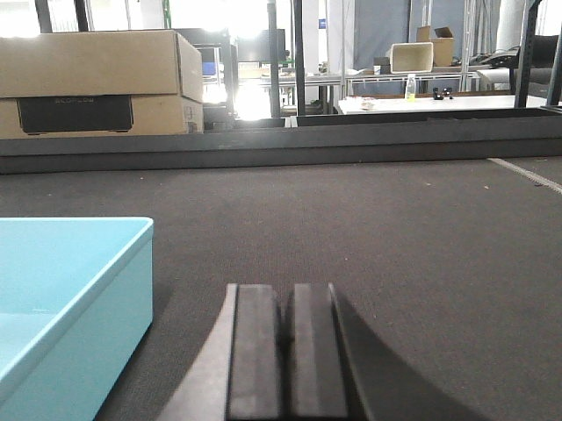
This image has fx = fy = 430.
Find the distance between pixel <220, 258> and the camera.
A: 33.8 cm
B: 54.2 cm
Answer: B
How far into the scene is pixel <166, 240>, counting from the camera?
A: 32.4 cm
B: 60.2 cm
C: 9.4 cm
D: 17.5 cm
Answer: B
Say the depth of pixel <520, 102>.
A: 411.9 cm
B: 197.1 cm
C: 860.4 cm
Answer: B
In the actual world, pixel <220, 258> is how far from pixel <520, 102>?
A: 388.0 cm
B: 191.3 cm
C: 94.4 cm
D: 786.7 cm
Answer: B
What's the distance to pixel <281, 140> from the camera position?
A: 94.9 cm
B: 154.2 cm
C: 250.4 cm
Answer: A
